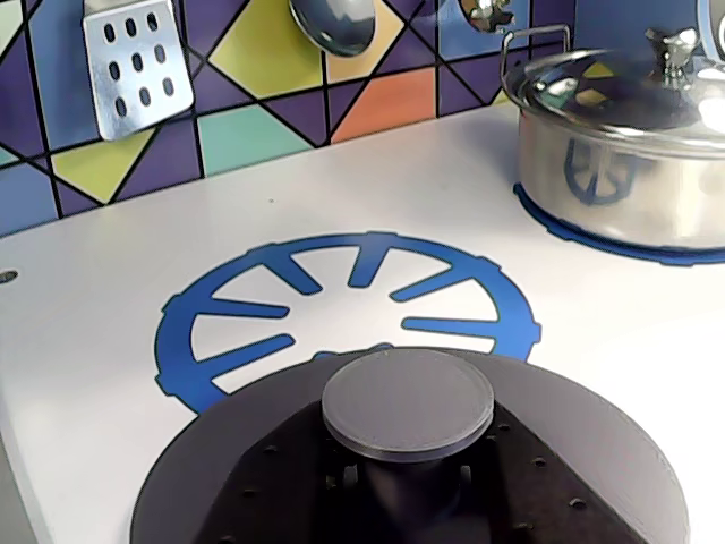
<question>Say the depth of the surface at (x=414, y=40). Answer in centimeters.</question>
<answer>31.5</answer>
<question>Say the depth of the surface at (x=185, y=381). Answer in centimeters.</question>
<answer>17.0</answer>
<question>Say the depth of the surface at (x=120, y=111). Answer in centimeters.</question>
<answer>24.3</answer>
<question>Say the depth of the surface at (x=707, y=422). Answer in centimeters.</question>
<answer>14.9</answer>
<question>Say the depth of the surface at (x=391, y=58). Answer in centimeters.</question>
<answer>31.3</answer>
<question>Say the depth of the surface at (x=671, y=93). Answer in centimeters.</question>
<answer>21.9</answer>
